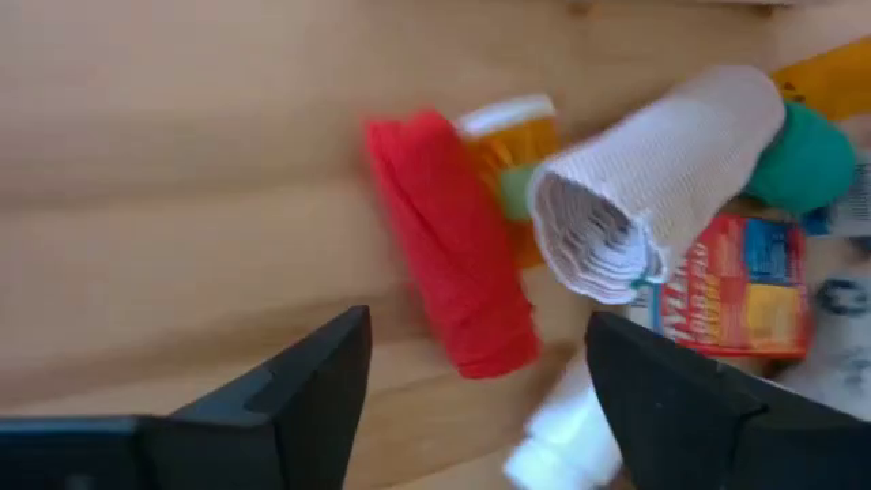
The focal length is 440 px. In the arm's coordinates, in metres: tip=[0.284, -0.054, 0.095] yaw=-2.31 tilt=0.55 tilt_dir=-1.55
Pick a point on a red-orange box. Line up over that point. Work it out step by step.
Red-orange box: pixel (742, 285)
Going straight down, the gripper lands at: (377, 296)
Gap right in the picture ≈ 0.196 m
Gap up in the picture ≈ 0.002 m
Picture right, in the arm's axes = (cos(yaw), sin(yaw)) = (cos(-2.31), sin(-2.31)) = (-0.674, -0.739)
Picture up, in the arm's axes = (-sin(yaw), cos(yaw)) = (0.739, -0.674)
Move = gap right × picture right + gap up × picture up = 0.196 × (-0.674, -0.739) + 0.002 × (0.739, -0.674) = (-0.131, -0.146) m
Target = tip + move = (0.284, -0.054) + (-0.131, -0.146) = (0.153, -0.200) m
Length of the move = √((-0.131)² + (-0.146)²) = 0.196 m
Already lined up (within 0.02 m)? 0.196 ≥ 0.02, so no
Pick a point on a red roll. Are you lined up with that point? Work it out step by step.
Red roll: pixel (449, 245)
Going straight down, the gripper lands at: (377, 296)
Gap right in the picture ≈ 0.019 m
Gap up in the picture ≈ 0.022 m
Picture right, in the arm's axes = (cos(yaw), sin(yaw)) = (cos(-2.31), sin(-2.31)) = (-0.674, -0.739)
Picture up, in the arm's axes = (-sin(yaw), cos(yaw)) = (0.739, -0.674)
Move = gap right × picture right + gap up × picture up = 0.019 × (-0.674, -0.739) + 0.022 × (0.739, -0.674) = (0.003, -0.029) m
Target = tip + move = (0.284, -0.054) + (0.003, -0.029) = (0.287, -0.083) m
Length of the move = √(0.003² + (-0.029)²) = 0.029 m
Lined up (within 0.02 m)? 0.029 ≥ 0.02, so no
